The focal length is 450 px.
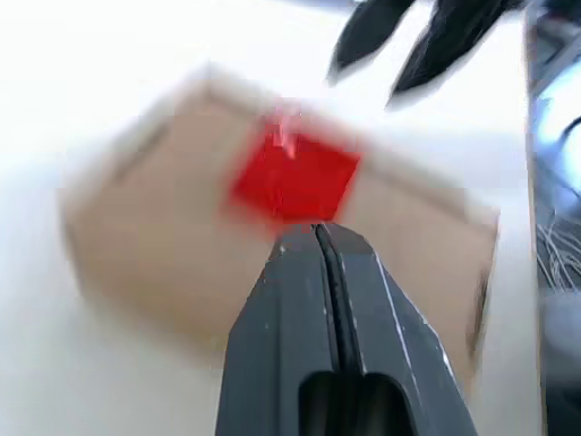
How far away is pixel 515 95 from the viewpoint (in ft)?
1.105

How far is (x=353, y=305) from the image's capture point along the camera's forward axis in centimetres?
6.3

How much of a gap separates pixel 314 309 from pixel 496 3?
20.7cm

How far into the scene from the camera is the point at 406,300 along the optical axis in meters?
0.067

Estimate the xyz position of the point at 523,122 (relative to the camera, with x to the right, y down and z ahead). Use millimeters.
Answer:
(168, -69, 320)

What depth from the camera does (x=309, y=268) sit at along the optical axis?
7.1 centimetres

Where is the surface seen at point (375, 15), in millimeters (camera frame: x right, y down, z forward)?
(42, -101, 220)

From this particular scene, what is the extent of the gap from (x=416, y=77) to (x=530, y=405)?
161mm

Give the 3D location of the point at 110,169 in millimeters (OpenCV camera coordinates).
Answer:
(-67, -18, 164)

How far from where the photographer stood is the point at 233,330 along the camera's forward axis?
0.065 m

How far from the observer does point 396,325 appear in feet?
0.205

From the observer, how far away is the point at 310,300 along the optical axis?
0.065 meters

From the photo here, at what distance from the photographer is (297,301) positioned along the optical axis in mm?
64

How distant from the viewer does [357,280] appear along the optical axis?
68 mm
